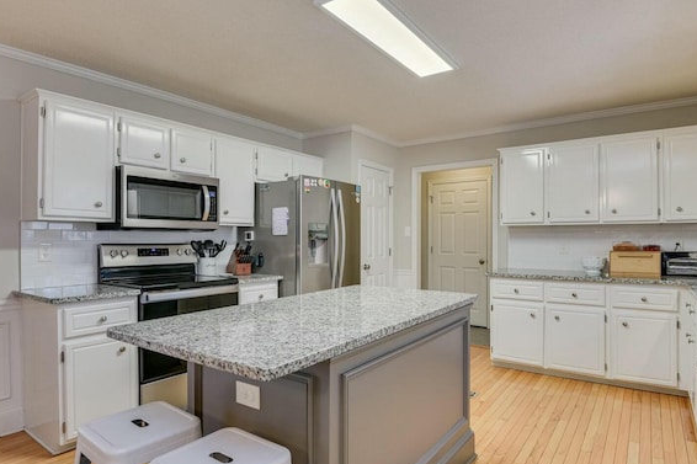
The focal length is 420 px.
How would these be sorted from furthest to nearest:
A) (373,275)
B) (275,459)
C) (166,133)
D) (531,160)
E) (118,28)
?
(373,275) > (531,160) > (166,133) > (118,28) > (275,459)

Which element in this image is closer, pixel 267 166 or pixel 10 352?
pixel 10 352

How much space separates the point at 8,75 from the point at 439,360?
3224mm

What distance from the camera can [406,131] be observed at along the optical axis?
4.79 metres

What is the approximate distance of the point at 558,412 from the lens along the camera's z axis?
9.58ft

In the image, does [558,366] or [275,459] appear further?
[558,366]

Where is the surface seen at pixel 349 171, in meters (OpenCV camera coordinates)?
(0.01, -0.66, 4.60)

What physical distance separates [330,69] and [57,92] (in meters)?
1.87

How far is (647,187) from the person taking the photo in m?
3.47

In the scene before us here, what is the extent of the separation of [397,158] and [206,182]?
9.03 feet

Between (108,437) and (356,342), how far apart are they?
2.73 ft

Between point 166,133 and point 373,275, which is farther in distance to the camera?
point 373,275

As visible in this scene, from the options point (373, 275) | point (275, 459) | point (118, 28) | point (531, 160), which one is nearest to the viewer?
point (275, 459)

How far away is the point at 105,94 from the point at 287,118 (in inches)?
65.4

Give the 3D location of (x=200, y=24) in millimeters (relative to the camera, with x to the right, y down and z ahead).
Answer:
(-851, -1195, 2415)

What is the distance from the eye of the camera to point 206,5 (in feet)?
7.33

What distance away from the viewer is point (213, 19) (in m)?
2.37

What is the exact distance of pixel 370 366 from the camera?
5.02ft

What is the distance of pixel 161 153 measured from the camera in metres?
3.18

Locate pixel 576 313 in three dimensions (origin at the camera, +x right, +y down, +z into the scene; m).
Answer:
(1.94, 0.69, 3.50)

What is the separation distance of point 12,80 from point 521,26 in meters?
3.24

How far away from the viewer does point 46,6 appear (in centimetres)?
227

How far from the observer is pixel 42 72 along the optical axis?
2914 millimetres
